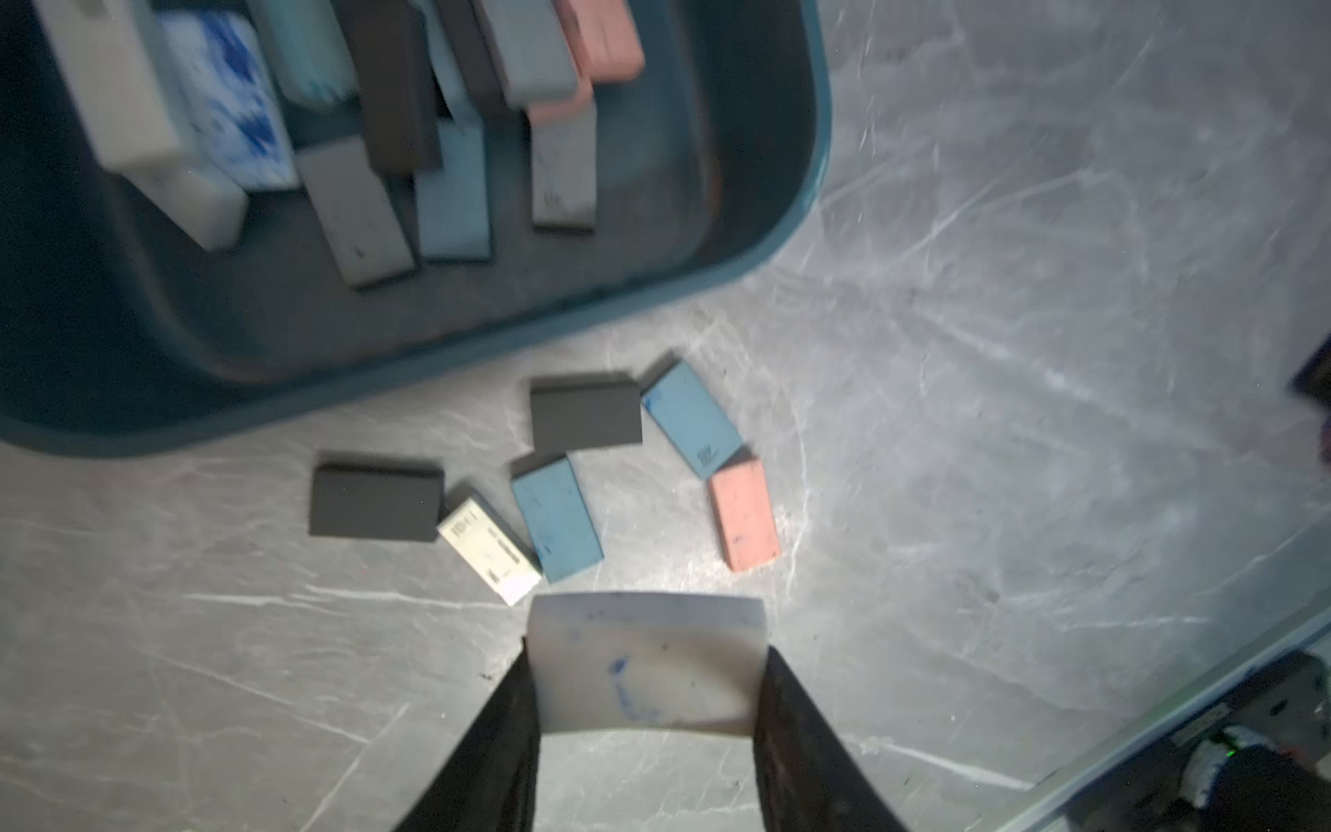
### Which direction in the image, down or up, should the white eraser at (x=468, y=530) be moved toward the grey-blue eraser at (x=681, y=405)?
up

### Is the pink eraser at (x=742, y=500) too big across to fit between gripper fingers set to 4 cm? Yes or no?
no

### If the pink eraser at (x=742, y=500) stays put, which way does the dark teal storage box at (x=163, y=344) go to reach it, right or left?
right

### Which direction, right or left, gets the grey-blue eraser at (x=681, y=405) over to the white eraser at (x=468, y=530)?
left

